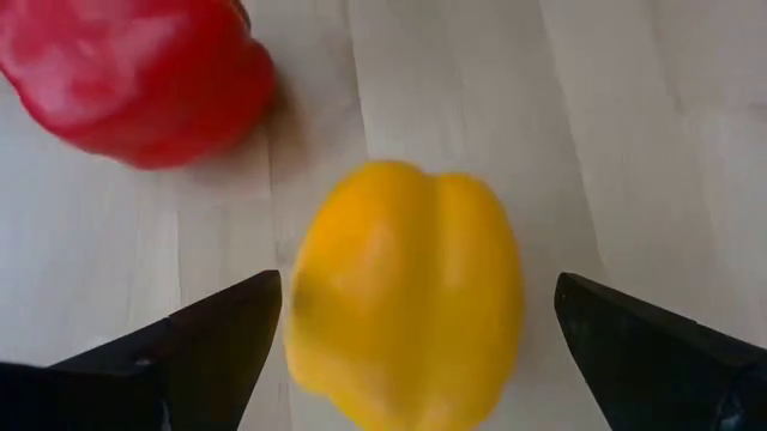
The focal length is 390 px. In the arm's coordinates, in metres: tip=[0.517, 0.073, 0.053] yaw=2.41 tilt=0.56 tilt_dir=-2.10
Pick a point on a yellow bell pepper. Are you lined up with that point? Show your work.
Yellow bell pepper: pixel (405, 322)
Where the gripper would land: (422, 287)
Error right in the picture ≈ -0.004 m
Error up in the picture ≈ -0.009 m
Picture right, in the arm's axes = (cos(yaw), sin(yaw)) = (cos(2.41), sin(2.41)) = (-0.744, 0.668)
Picture up, in the arm's axes = (-sin(yaw), cos(yaw)) = (-0.668, -0.744)
Move = error right × picture right + error up × picture up = -0.004 × (-0.744, 0.668) + (-0.009) × (-0.668, -0.744) = (0.009, 0.004) m
Target = tip + move = (0.517, 0.073) + (0.009, 0.004) = (0.526, 0.077) m
Distance to move = √(0.009² + 0.004²) = 0.010 m
Lined up (within 0.02 m)? 0.010 < 0.02, so yes
